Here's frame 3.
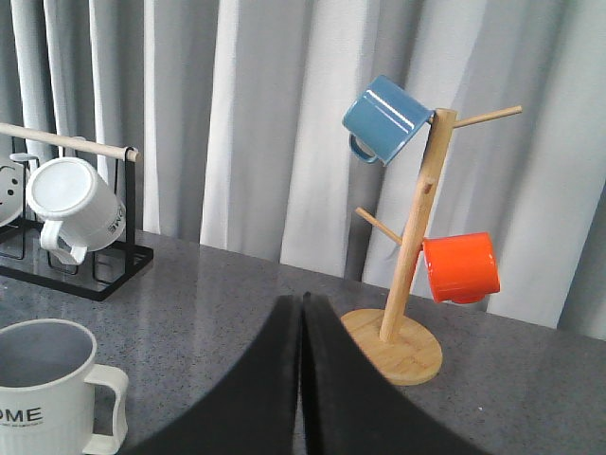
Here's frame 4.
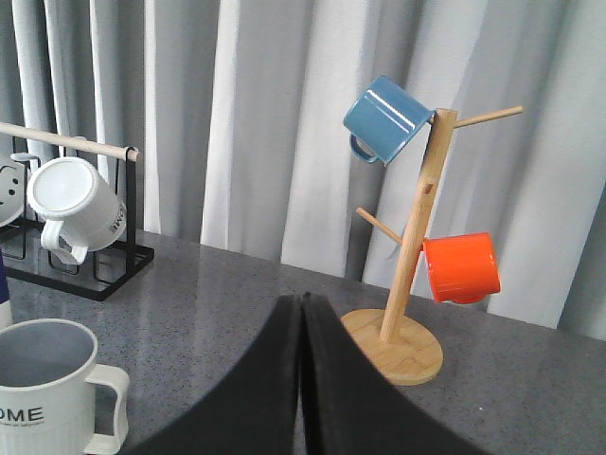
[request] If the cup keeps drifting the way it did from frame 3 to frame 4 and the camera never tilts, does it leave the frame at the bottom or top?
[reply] bottom
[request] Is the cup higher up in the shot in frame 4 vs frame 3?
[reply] no
